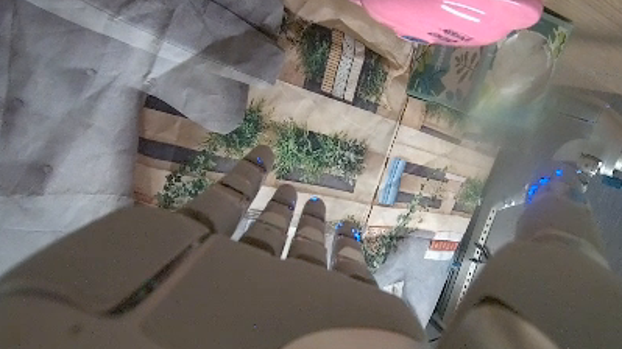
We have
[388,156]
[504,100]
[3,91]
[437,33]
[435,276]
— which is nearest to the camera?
[437,33]

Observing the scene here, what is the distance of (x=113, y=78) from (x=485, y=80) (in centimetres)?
56.3

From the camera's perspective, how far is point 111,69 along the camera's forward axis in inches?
23.14

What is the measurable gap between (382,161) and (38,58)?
26.84 inches

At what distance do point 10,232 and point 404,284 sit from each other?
0.957 metres

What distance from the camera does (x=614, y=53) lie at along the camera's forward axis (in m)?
0.432

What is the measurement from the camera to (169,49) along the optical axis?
2.045 feet

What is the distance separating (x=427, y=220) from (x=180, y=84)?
2.536 feet

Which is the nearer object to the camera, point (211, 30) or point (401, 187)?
point (211, 30)

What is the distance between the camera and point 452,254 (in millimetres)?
1186

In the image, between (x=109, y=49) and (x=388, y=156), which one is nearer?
(x=109, y=49)

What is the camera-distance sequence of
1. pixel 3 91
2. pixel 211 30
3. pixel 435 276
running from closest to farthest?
pixel 3 91 → pixel 211 30 → pixel 435 276

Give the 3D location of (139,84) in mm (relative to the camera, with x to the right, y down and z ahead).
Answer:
(-291, -142, 624)

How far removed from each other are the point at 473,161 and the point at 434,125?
0.244m

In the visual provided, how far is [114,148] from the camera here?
63.8 cm

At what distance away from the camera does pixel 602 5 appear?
0.980 feet

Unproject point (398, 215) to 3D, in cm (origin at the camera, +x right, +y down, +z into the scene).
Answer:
(25.2, 10.9, 96.7)

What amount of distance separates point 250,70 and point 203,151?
0.166 meters

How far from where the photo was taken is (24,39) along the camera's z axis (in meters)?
0.524

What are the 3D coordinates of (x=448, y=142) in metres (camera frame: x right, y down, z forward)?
(0.403, -0.086, 0.980)

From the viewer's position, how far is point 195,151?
66.9cm

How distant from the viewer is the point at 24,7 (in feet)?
1.687
